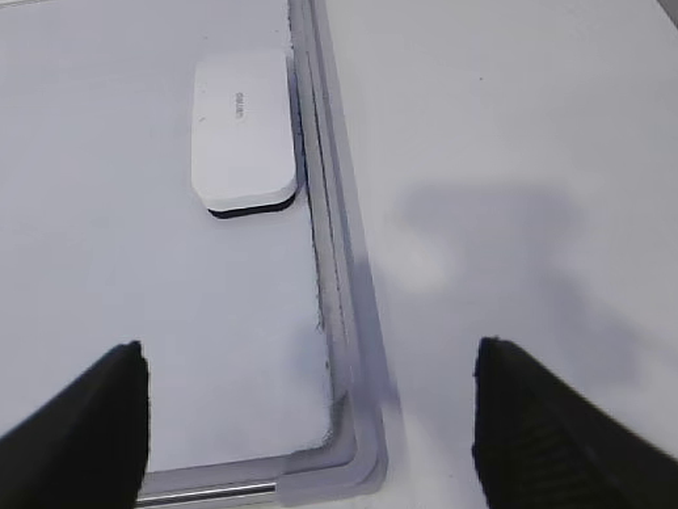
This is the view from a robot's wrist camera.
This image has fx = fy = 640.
camera-to-point at x=206, y=89 distance: 16.3 inches.
direct distance the point at x=117, y=253–the point at x=58, y=427: 11.3 inches.
depth reading for the point at x=37, y=257: 14.2 inches.
the point at x=58, y=427 range from camera: 3.4 inches.
Distance (the point at x=137, y=196, the point at x=164, y=343): 4.1 inches.
depth order the point at x=531, y=335 vs the point at x=137, y=196 - farther: The point at x=137, y=196.
distance between the point at x=531, y=335 and the point at x=37, y=257: 10.7 inches.
the point at x=117, y=253 z distance from camera: 14.1 inches.
